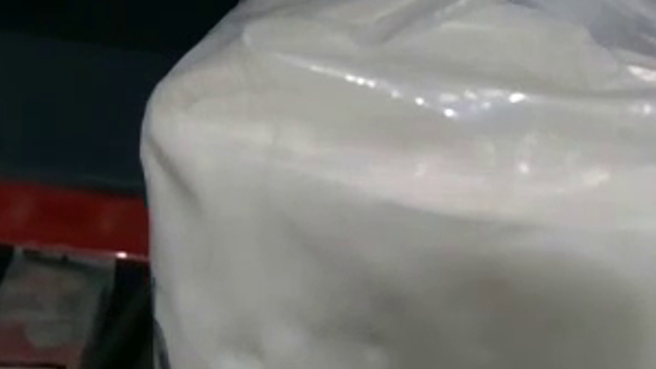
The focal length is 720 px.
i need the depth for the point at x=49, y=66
about 49.3 centimetres
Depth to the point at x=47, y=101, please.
about 46.4 centimetres
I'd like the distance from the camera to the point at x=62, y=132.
about 44.2 centimetres
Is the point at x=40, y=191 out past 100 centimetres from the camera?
no
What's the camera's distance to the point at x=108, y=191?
about 40.9 centimetres
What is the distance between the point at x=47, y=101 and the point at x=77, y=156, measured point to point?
about 6.1 centimetres
